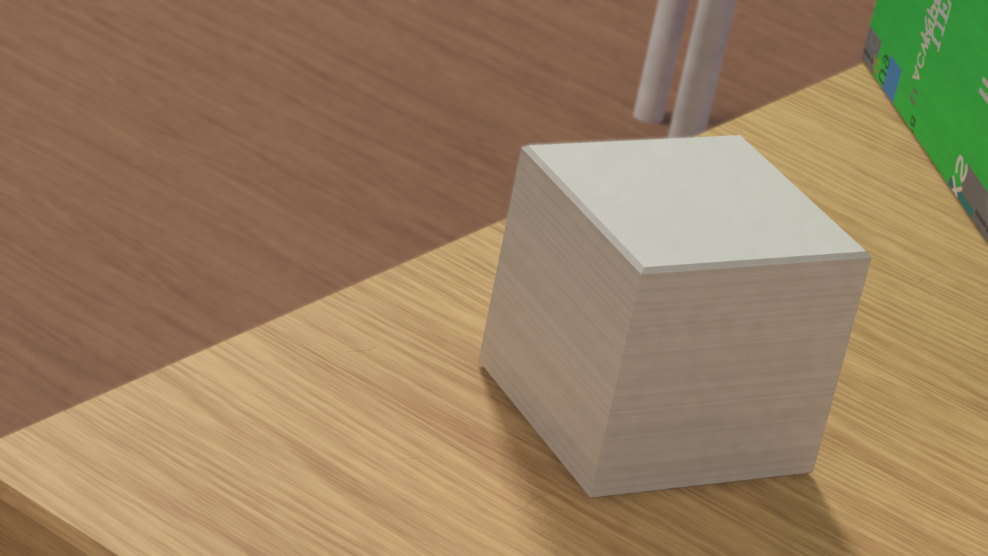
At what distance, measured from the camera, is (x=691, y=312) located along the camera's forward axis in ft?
1.715

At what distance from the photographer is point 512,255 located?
1.831 feet

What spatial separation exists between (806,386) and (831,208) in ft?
0.440

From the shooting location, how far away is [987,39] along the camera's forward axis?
26.69 inches

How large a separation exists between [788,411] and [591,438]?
42mm

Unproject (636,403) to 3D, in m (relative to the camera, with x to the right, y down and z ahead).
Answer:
(0.027, 0.024, 0.528)

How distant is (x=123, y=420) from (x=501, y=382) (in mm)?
81

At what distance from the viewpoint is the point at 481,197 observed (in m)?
2.393

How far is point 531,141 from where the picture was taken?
2511 mm

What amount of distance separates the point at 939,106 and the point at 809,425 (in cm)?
17.7

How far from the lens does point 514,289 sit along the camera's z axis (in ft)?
1.832

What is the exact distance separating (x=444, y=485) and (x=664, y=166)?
0.259 ft

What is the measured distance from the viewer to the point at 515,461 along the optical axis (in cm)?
54.4

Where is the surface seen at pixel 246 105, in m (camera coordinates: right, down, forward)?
(-0.221, -0.154, 2.472)

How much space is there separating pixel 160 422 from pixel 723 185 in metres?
0.121

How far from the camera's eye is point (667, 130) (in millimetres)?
2586

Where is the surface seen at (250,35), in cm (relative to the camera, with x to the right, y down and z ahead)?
(-22.9, -22.9, 260.9)

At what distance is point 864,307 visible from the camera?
0.630m
